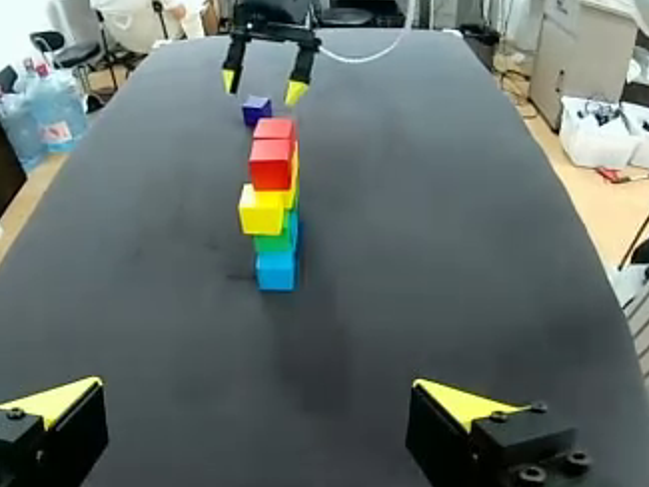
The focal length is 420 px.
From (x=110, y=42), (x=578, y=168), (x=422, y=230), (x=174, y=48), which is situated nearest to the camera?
(x=422, y=230)

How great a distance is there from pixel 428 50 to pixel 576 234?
0.503 metres

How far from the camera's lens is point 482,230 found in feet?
1.389

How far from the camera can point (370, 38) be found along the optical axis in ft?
2.615

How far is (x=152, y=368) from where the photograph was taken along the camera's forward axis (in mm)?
317

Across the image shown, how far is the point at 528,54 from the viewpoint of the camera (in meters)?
2.277

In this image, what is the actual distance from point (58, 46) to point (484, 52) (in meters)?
2.527

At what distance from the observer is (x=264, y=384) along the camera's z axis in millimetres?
313

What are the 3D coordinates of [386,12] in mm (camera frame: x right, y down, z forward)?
(483, -1580, 2594)

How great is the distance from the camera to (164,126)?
57.5cm

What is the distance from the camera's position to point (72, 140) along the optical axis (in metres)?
1.897

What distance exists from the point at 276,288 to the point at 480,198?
254mm

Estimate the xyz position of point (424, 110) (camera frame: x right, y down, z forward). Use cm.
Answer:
(15.2, -19.3, 58.9)

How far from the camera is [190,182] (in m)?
0.482

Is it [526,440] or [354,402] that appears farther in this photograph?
[354,402]

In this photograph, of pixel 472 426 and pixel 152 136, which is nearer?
pixel 472 426

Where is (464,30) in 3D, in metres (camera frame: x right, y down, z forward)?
(0.942, -1.329, 2.348)

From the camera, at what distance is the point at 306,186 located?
0.474m

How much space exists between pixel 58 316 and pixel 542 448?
41.0 cm

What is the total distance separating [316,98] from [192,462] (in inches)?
20.64

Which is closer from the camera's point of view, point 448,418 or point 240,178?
point 448,418

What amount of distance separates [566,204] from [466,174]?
134mm

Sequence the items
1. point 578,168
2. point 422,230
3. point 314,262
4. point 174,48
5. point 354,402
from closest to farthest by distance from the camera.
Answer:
point 354,402
point 314,262
point 422,230
point 174,48
point 578,168
